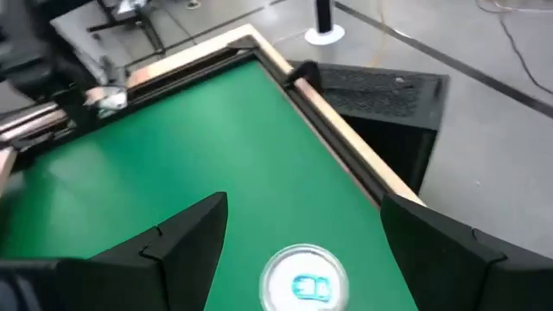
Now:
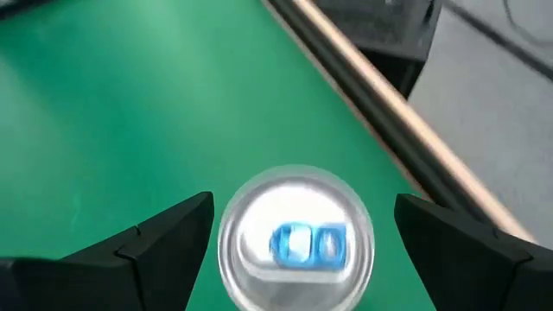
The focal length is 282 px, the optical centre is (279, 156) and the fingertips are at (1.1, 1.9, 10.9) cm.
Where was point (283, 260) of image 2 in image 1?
[298, 294]
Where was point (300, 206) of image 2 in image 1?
[308, 265]
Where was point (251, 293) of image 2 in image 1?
out of view
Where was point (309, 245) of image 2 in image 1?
[313, 287]
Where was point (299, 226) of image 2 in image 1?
[307, 278]
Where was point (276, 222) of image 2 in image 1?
[294, 273]
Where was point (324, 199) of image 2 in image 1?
[321, 262]
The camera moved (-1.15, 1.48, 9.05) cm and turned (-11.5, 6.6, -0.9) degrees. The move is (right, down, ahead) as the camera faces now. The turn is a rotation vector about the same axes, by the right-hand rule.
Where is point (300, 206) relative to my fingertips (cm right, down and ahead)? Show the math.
Match in image 1: (308, 265)
Lens distortion: small
Corrected for the turn = (308, 265) rotated by (11.5, -6.6, 0.9) degrees = (273, 204)
Parallax in x = 273 - 300 = -27 px
Pixels from centre = 273 - 279 = -6 px
Depth = (focal length * move right - pixels from centre * move ahead) / parallax = (282 * (-1.15) - (-6) * 9.05) / (-27) = (-324.3 - (-54.3)) / (-27) = -270 / (-27) = 10.0 cm
Right of the camera = (x - centre x) * depth / focal length = (300 - 279) * 10.0 / 282 = 0.7 cm
Down from the camera = (y - centre y) * depth / focal length = (206 - 156) * 10.0 / 282 = 1.8 cm
Offset = (right, down, depth) - fingertips = (0.7, 1.8, 10.0) - (1.1, 1.9, 10.9) = (-0.4, -0.1, -0.9) cm
Between the fingers? yes
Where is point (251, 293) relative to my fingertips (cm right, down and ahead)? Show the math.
Match in image 1: out of view, so can't triangulate
Depth by eye ~ 9.0 cm
Right of the camera = (x - centre x) * depth / focal length = (251 - 279) * 9.0 / 282 = -0.9 cm
Down from the camera = (y - centre y) * depth / focal length = (293 - 156) * 9.0 / 282 = 4.4 cm
Offset = (right, down, depth) - fingertips = (-0.9, 4.4, 9.0) - (1.1, 1.9, 10.9) = (-2.0, 2.5, -1.9) cm
Between the fingers? maybe
